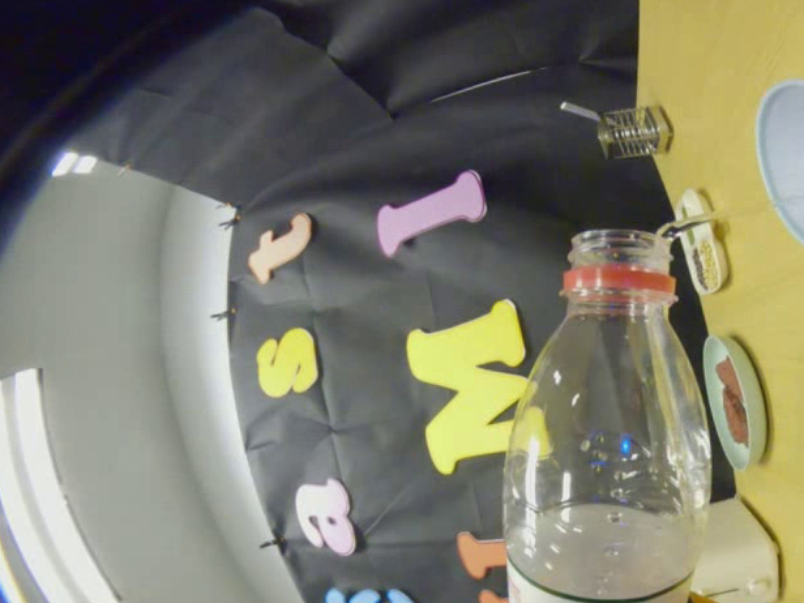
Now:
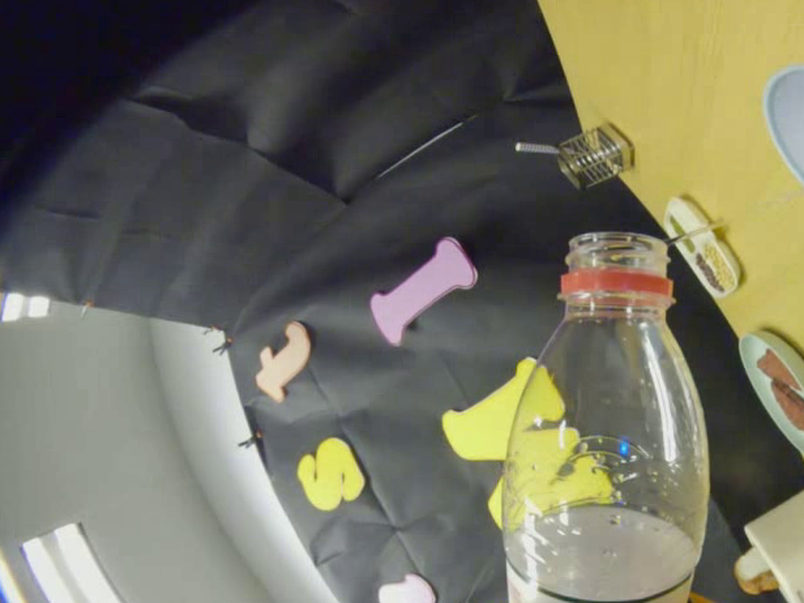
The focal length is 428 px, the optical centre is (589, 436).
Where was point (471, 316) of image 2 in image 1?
[468, 248]
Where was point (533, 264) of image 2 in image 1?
[542, 216]
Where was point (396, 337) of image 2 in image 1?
[391, 249]
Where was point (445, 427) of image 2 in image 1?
[409, 344]
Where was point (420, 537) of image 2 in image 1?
[353, 443]
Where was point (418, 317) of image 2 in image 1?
[417, 236]
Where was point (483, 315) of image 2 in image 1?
[479, 249]
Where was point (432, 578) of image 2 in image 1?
[352, 487]
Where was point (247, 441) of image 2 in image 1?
[220, 314]
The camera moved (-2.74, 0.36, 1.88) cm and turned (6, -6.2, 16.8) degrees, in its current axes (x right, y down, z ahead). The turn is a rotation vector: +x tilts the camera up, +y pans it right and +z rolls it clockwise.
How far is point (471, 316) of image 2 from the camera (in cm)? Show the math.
Match in image 1: (468, 248)
Lens distortion: too large to triangulate
Depth ≈ 85.1 cm
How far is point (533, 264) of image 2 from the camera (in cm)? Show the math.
Match in image 1: (542, 216)
Lens distortion: too large to triangulate
Depth ≈ 79.9 cm
